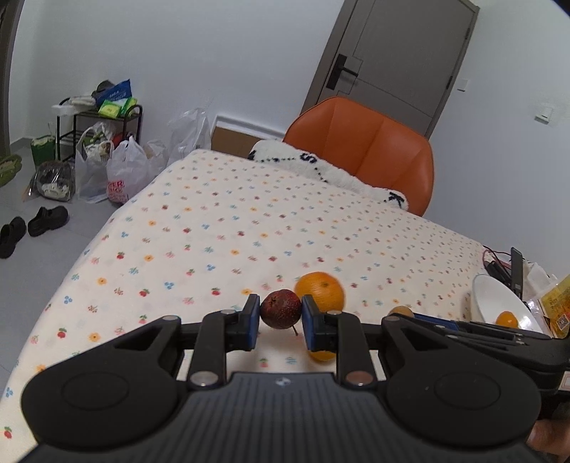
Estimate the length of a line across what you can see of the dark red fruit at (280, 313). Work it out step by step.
True size ≈ 2.3 cm
Edge pixels: (280, 290), (280, 329)
Size in the image = 329 - 290 = 39 px
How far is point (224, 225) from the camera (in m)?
0.276
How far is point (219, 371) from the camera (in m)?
0.064
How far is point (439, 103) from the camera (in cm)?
139.2
